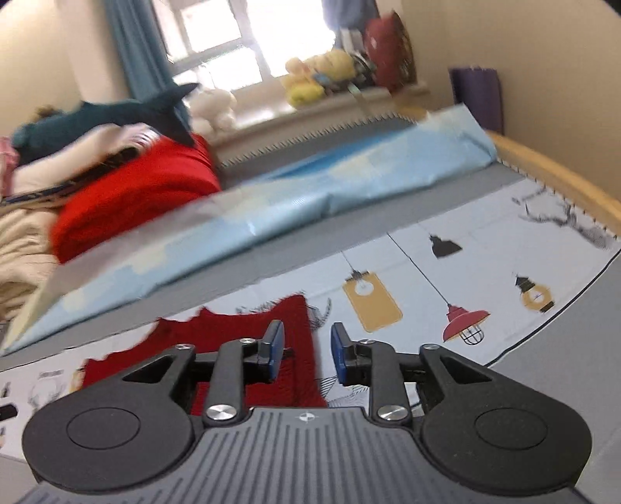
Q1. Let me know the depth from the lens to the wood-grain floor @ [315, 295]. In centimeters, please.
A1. I can't find the wood-grain floor in this picture.

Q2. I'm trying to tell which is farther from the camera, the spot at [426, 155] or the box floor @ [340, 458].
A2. No box floor in view, so I can't say.

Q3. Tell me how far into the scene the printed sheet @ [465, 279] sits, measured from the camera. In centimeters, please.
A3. Roughly 41.2 centimetres.

